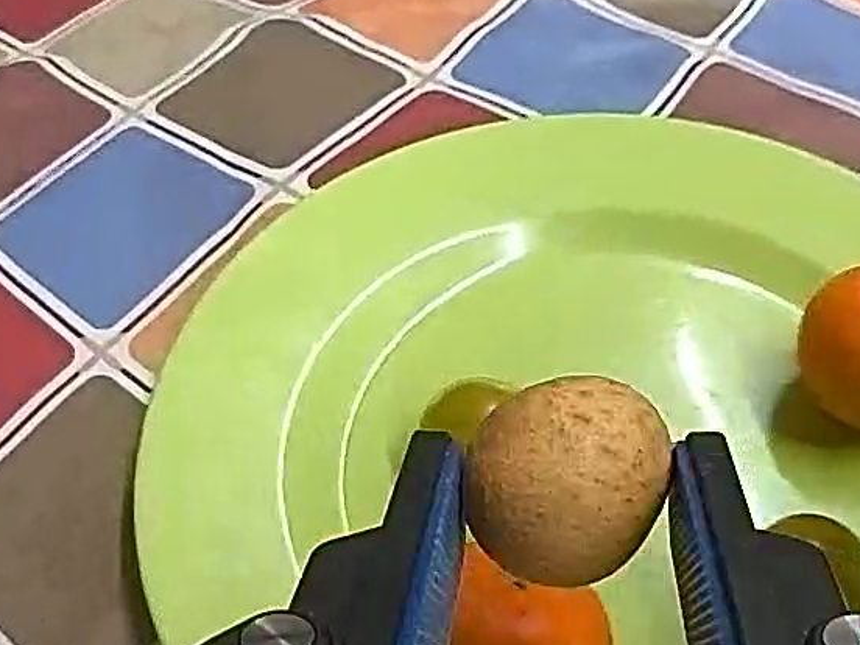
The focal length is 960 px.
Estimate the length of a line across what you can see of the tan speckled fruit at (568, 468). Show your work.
Actual size ~ 2.7 cm
Edges: (562, 584), (573, 375)
Size in pixels = sqrt((573 - 562)**2 + (584 - 375)**2) = 209 px
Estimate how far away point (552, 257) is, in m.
0.257
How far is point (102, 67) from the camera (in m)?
0.330
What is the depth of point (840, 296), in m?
0.213
